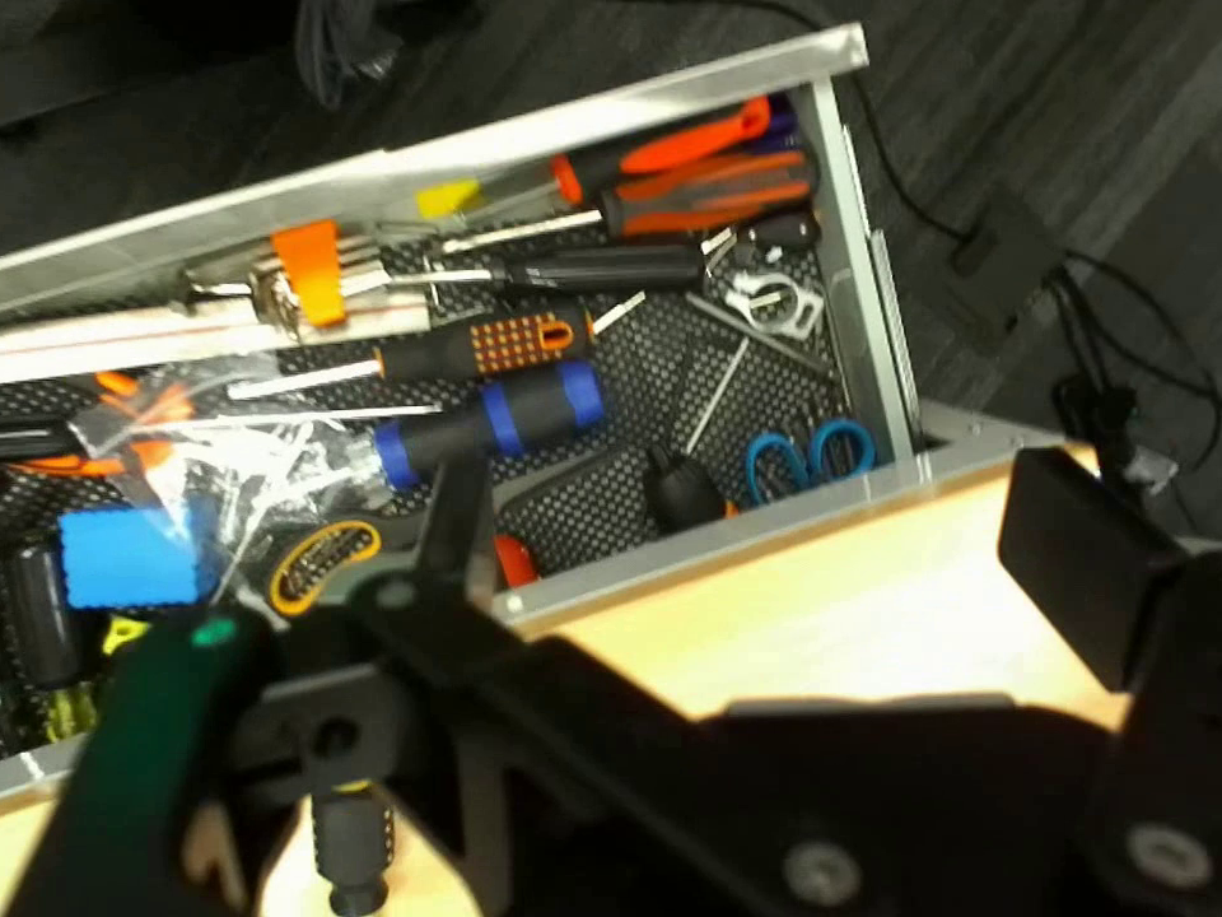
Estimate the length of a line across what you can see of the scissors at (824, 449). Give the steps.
Physical size ≈ 7.3 cm
Edge pixels: (745, 473), (870, 436)
Apparent size = √((870 - 745)² + (473 - 436)²) = 130 px
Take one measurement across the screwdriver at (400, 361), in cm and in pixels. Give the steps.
Physical size ≈ 18.7 cm
Edge pixels: (227, 394), (591, 326)
Apparent size = √((591 - 227)² + (394 - 326)²) = 370 px
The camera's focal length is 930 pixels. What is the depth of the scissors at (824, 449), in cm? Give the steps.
Depth = focal length × physical size / apparent size = 930 × 7.3 / 130 = 52.2 cm
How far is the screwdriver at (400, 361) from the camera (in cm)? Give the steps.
Depth = focal length × physical size / apparent size = 930 × 18.7 / 370 = 47.0 cm
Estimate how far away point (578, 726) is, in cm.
8.0
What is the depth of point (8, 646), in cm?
47.0
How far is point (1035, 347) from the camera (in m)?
1.220
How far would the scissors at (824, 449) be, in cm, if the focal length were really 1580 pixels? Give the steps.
Depth = focal length × physical size / apparent size = 1580 × 7.3 / 130 = 88.7 cm
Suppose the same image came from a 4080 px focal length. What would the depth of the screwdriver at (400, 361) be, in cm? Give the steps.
Depth = focal length × physical size / apparent size = 4080 × 18.7 / 370 = 206.2 cm
